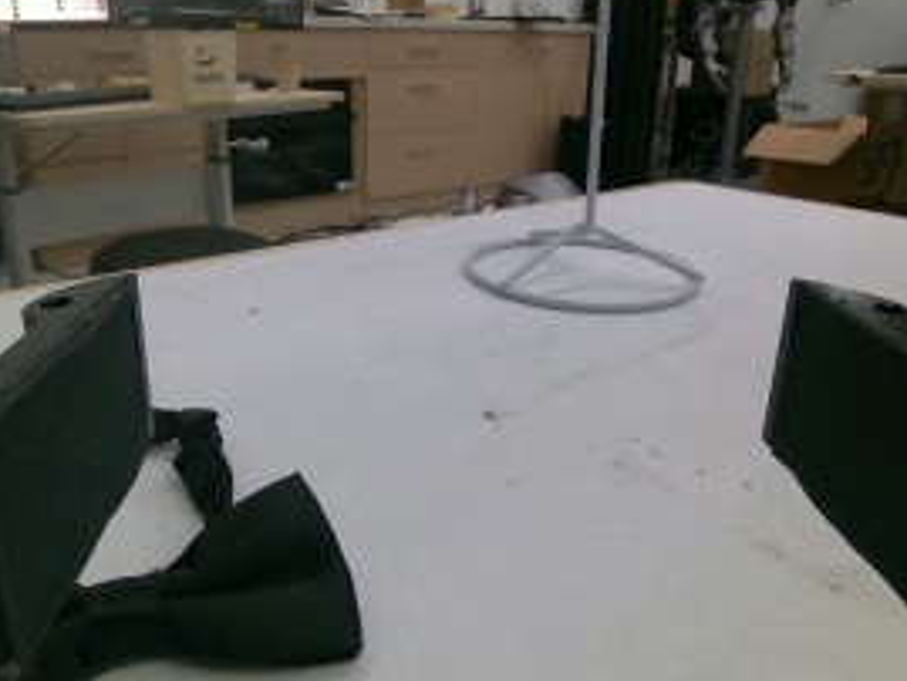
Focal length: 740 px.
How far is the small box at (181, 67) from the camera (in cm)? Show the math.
True size ≈ 17.4 cm
Opposite edges: (150, 67), (234, 67)
Apparent size = 234 − 150 = 84 px
Distance from the camera = focal length × true size / apparent size = 740 × 17.4 / 84 = 153.3 cm
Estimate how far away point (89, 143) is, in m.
2.373
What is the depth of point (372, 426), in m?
0.268
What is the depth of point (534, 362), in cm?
32.2
